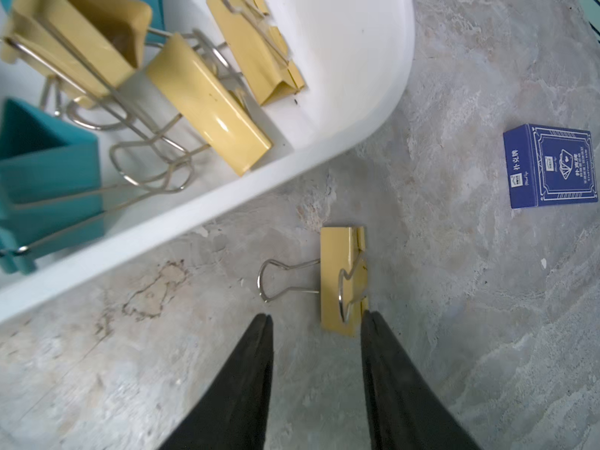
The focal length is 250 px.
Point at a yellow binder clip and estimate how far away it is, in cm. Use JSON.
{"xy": [337, 265], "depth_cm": 12.6}
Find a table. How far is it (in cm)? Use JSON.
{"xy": [453, 253], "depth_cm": 17.9}
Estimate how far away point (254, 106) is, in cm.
13.4
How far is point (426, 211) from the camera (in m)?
0.174
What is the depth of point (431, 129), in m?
0.185
